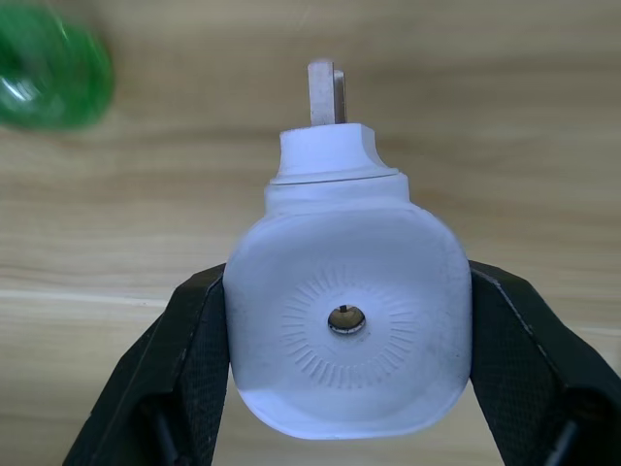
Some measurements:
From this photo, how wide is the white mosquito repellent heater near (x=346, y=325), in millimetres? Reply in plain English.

The white mosquito repellent heater near (x=346, y=325) is roughly 50mm across.

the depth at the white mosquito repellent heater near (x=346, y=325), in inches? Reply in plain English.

The z-distance from the camera to the white mosquito repellent heater near (x=346, y=325) is 4in.

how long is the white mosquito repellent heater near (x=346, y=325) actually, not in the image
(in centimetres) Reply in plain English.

End to end, the white mosquito repellent heater near (x=346, y=325) spans about 9cm.

